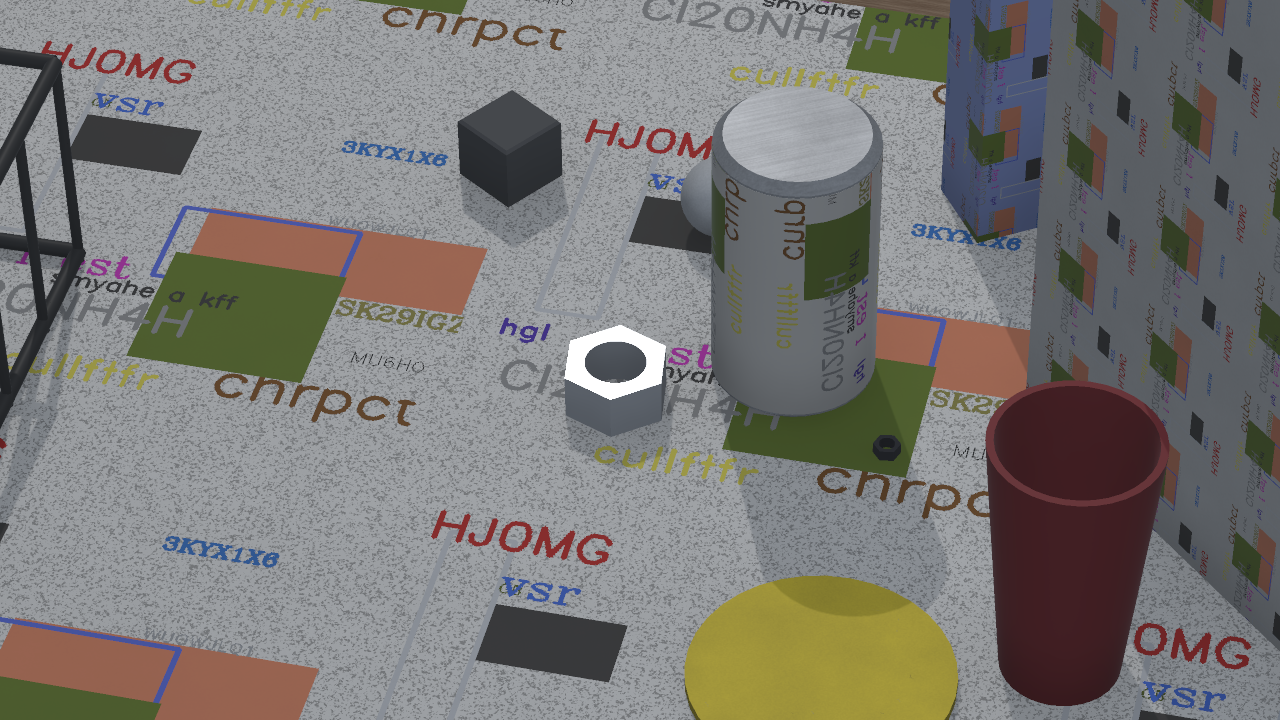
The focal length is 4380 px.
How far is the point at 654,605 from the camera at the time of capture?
1.667 metres

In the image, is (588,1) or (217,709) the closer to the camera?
(217,709)

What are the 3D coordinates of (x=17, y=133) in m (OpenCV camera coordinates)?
(-0.244, -0.089, 1.712)

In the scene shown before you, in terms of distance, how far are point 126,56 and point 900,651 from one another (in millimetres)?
490

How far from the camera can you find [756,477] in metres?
1.719

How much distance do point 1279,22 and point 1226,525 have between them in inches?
9.34

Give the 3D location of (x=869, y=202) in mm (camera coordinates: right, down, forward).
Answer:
(88, -61, 1683)

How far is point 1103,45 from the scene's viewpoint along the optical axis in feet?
5.220

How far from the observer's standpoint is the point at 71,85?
190.5 centimetres

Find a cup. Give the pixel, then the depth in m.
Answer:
[1070,532], 1.554 m

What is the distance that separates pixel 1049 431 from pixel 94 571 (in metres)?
0.373

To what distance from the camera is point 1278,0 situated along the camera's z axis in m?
1.482

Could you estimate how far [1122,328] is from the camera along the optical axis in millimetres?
1656

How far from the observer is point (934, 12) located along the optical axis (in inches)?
126.44

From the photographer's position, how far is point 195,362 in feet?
5.812

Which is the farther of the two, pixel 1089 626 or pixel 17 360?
pixel 17 360

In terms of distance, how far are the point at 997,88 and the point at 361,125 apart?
0.288 m

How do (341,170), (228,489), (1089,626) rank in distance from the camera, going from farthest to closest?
(341,170)
(228,489)
(1089,626)
